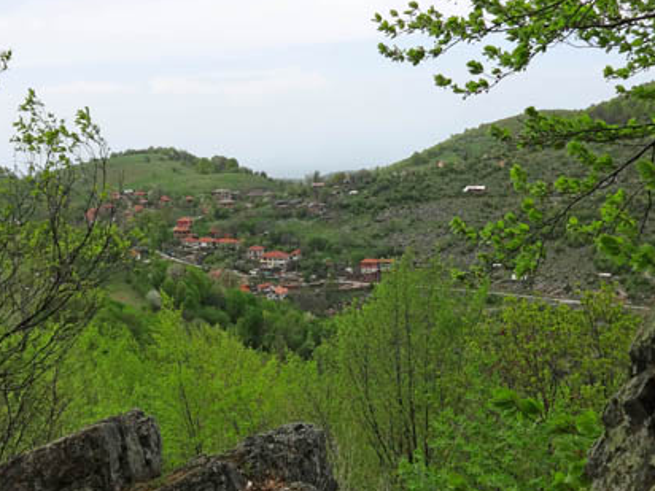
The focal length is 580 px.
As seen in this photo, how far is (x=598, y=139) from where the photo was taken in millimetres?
6688

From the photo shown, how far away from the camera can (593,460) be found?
482cm

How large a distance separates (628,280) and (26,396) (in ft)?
58.7

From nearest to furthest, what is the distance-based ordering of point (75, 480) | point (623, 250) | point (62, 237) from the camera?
point (623, 250) → point (75, 480) → point (62, 237)

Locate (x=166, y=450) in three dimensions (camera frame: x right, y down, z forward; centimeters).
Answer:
(-725, 923, 2708)

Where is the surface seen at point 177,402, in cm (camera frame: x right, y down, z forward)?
(-691, 724, 2760)

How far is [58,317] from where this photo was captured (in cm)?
1802

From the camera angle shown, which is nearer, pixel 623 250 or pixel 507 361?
pixel 623 250

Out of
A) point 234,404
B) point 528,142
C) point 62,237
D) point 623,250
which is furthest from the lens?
point 234,404

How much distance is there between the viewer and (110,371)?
38.3 m

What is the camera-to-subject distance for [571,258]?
75170 mm

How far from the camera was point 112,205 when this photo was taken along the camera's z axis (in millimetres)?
14547

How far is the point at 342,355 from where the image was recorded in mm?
25683

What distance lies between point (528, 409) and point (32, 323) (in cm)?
1213

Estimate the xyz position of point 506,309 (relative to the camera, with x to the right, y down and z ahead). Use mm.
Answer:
(6766, 2380, 21873)

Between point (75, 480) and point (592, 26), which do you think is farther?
point (75, 480)

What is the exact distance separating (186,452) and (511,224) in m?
23.6

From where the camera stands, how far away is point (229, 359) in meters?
30.6

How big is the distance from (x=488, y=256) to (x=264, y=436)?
6.28 meters

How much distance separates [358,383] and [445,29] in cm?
1963

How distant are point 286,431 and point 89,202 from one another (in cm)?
703

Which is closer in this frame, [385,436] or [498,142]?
[498,142]

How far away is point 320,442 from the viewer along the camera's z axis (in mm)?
12027
